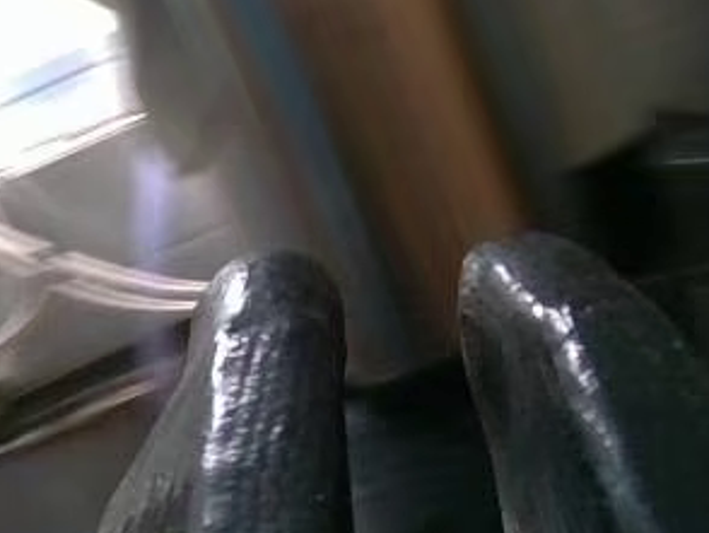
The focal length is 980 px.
Query: Depth of the spot at (317, 430) from the viewer? Roughly is fine.
Result: 0.07 m
Query: Depth of the spot at (25, 215) from the viewer? Roughly is fine.
Result: 0.53 m
Query: Depth of the spot at (186, 435) from the viewer? Roughly is fine.
Result: 0.07 m
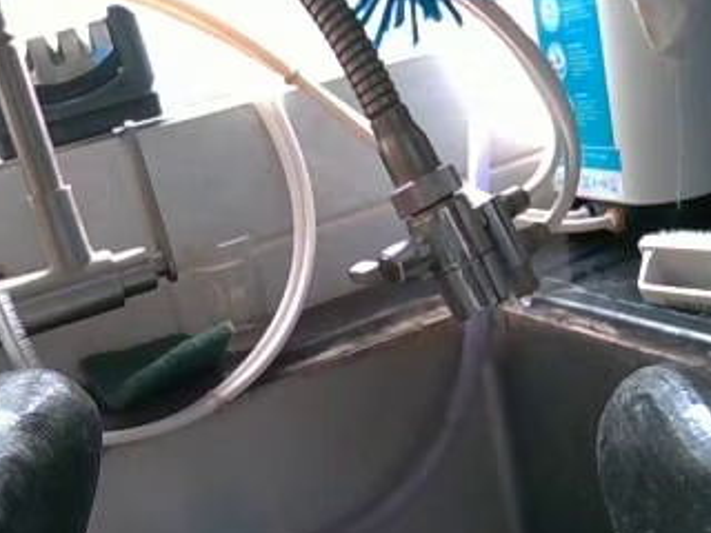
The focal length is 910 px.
Query: Depth of the spot at (25, 196) from the viewer? Roughly is fine.
Result: 0.44 m
Query: Depth of the spot at (452, 427) from the viewer? Roughly is fine.
Result: 0.48 m
Query: Depth of the spot at (221, 187) from the viewer? Roughly is fine.
Result: 0.47 m
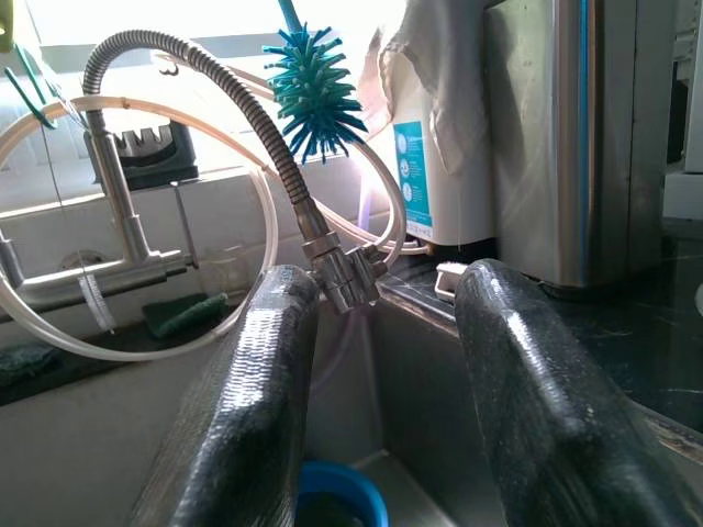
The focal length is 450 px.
Query: Depth of the spot at (180, 197) from the viewer? Roughly is fine.
Result: 0.41 m
Query: Depth of the spot at (211, 187) from the viewer? Roughly is fine.
Result: 0.43 m
Query: Depth of the spot at (437, 272) from the viewer? Roughly is fine.
Result: 0.41 m
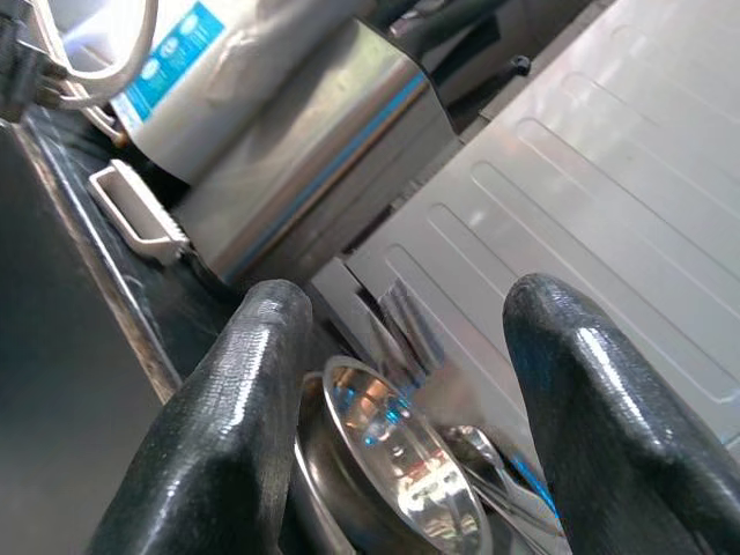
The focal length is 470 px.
Query: Depth of the spot at (414, 308) from the viewer? Roughly is fine.
Result: 0.59 m
Query: Depth of the spot at (563, 157) from the viewer? Roughly is fine.
Result: 0.58 m
Query: Depth of the spot at (309, 224) from the viewer? Roughly is fine.
Result: 0.36 m
